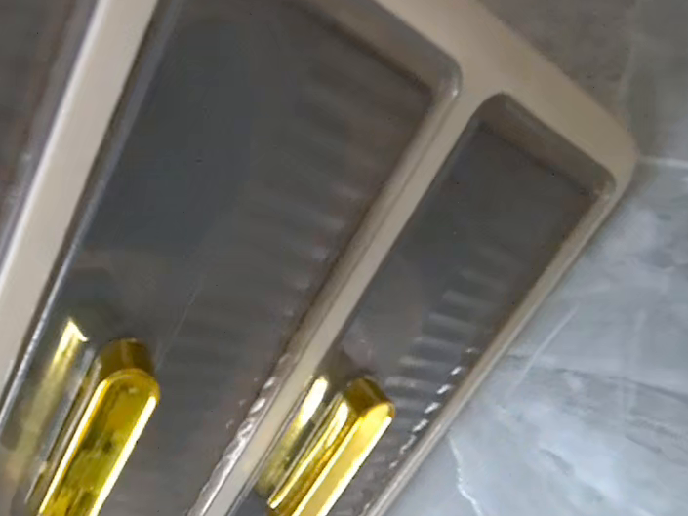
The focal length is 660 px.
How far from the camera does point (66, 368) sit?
0.379ft

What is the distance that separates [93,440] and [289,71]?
7.3cm

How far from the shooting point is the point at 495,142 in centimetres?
16.1

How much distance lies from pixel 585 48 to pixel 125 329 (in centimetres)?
17.1

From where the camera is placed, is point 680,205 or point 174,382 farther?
point 680,205

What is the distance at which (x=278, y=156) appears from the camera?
12.4cm

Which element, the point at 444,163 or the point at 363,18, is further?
the point at 444,163

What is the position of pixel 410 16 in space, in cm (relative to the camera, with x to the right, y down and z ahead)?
(1.0, -4.0, 12.8)

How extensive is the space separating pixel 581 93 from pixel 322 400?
0.299ft

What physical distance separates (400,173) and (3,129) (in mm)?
81

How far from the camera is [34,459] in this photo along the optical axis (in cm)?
12.1

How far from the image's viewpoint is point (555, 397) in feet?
0.69

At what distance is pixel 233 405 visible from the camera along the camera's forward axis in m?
0.15

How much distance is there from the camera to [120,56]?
9.6cm

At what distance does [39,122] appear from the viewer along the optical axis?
0.10 m

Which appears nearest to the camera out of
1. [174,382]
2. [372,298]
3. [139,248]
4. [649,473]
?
[139,248]

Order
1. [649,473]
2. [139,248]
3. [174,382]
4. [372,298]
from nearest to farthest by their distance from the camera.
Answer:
[139,248], [174,382], [372,298], [649,473]

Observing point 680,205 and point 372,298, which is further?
point 680,205

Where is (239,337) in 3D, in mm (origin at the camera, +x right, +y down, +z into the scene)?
(-23, 16, 140)

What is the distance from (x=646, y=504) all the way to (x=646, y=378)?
0.100 feet

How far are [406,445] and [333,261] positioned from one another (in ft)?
0.28

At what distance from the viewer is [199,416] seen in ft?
0.47

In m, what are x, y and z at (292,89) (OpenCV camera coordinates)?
(-0.010, -0.027, 0.119)
